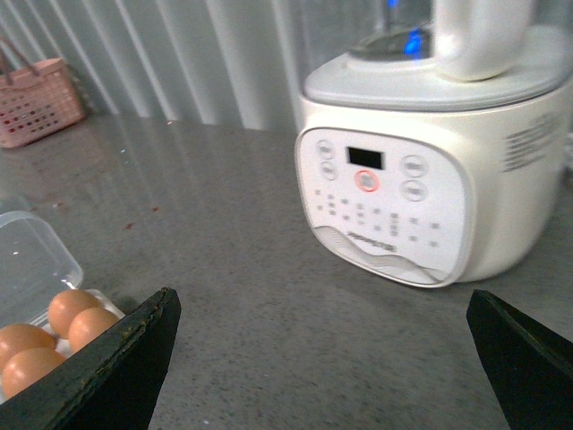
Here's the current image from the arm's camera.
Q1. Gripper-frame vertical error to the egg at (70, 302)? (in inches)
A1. It's 5.8 inches down.

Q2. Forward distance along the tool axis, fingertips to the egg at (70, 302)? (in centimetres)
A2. Close to 15.5 centimetres.

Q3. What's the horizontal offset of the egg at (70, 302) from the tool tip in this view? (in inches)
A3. Close to 7.8 inches to the left.

